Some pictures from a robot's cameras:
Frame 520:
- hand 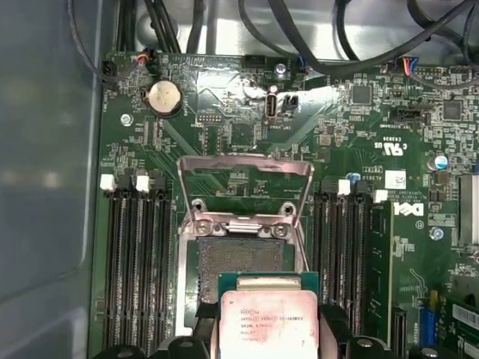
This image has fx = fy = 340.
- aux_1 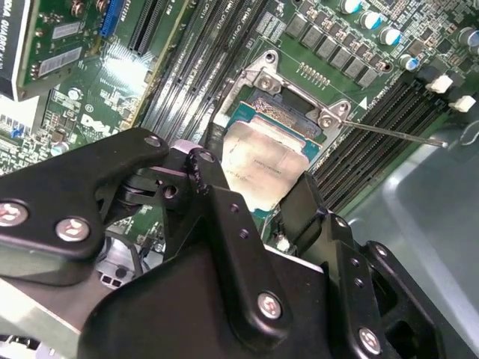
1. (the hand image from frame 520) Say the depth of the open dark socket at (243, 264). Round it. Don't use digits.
twenty centimetres
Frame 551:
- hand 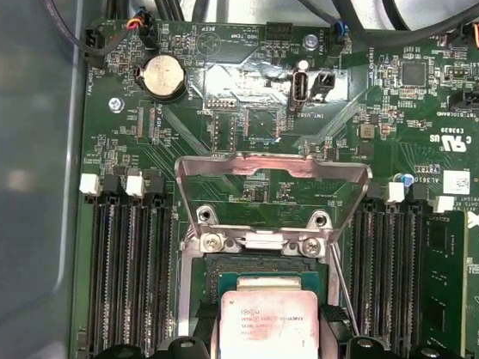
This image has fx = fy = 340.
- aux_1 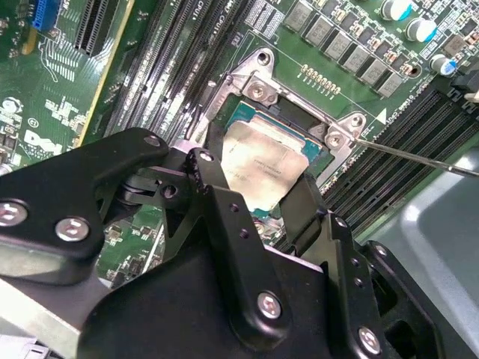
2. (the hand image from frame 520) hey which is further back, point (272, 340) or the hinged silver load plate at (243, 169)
the hinged silver load plate at (243, 169)
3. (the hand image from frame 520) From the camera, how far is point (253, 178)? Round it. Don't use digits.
twenty-one centimetres
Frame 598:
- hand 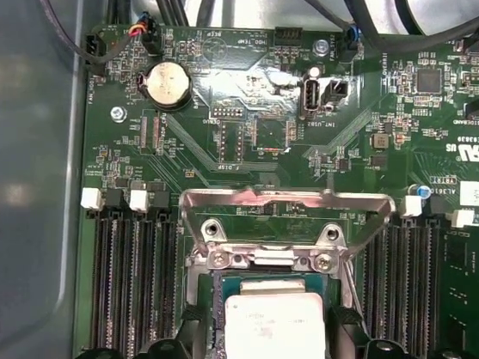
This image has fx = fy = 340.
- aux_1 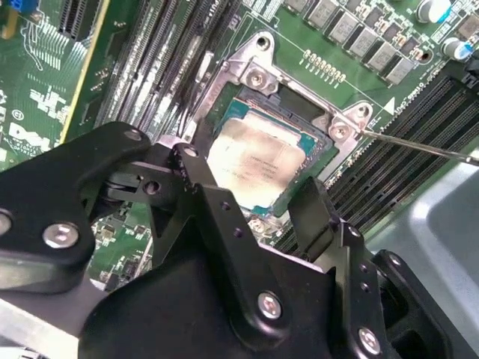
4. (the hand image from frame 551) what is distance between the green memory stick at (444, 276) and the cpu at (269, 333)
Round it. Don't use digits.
eight centimetres
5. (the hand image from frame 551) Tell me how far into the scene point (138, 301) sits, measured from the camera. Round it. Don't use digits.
sixteen centimetres
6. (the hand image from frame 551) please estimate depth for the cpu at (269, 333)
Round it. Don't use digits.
fifteen centimetres
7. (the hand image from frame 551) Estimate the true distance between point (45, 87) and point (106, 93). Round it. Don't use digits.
three centimetres
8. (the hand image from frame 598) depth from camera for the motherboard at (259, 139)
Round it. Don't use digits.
sixteen centimetres
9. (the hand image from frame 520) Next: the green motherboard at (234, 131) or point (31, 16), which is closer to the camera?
point (31, 16)
